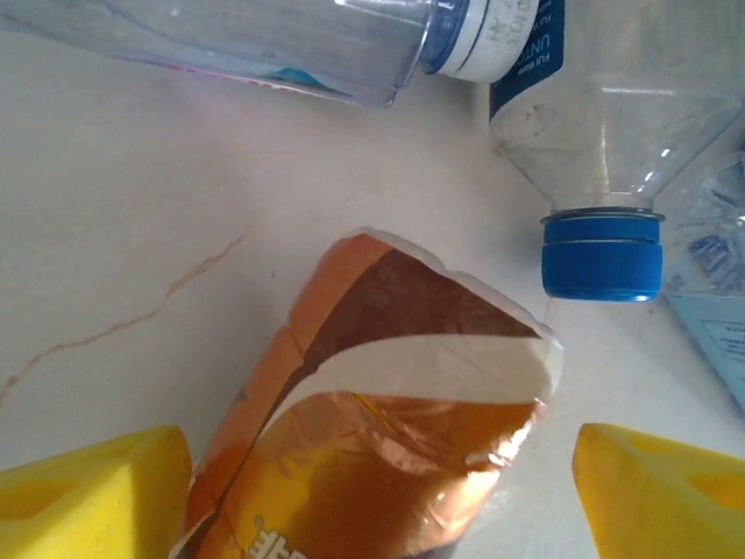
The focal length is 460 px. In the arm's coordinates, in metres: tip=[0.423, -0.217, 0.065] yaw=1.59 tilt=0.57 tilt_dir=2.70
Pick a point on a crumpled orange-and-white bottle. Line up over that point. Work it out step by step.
Crumpled orange-and-white bottle: pixel (396, 397)
Spot straight below the gripper: (380, 449)
Offset right in the image ≈ -0.002 m
Offset up in the image ≈ 0.014 m
Image right, in the arm's axes = (cos(yaw), sin(yaw)) = (cos(1.59), sin(1.59)) = (-0.019, 1.000)
Image up, in the arm's axes = (-sin(yaw), cos(yaw)) = (-1.000, -0.019)
Move = offset right * image right + offset up * image up = -0.002 * (-0.019, 1.000) + 0.014 * (-1.000, -0.019) = (-0.014, -0.002) m
New position = tip + move = (0.423, -0.217) + (-0.014, -0.002) = (0.409, -0.219) m
Length of the move = sqrt((-0.014)^2 + (-0.002)^2) = 0.014 m
Lined up before the move (within 0.02 m)? 0.014 < 0.02, so yes
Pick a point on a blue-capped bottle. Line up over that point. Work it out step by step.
Blue-capped bottle: pixel (617, 129)
Spot straight below the gripper: (380, 449)
Offset right in the image ≈ 0.064 m
Offset up in the image ≈ 0.073 m
Image right, in the arm's axes = (cos(yaw), sin(yaw)) = (cos(1.59), sin(1.59)) = (-0.019, 1.000)
Image up, in the arm's axes = (-sin(yaw), cos(yaw)) = (-1.000, -0.019)
Move = offset right * image right + offset up * image up = 0.064 * (-0.019, 1.000) + 0.073 * (-1.000, -0.019) = (-0.074, 0.063) m
New position = tip + move = (0.423, -0.217) + (-0.074, 0.063) = (0.349, -0.154) m
Length of the move = sqrt((-0.074)^2 + 0.063^2) = 0.097 m
Lined up before the move (within 0.02 m)? 0.097 >= 0.02, so no
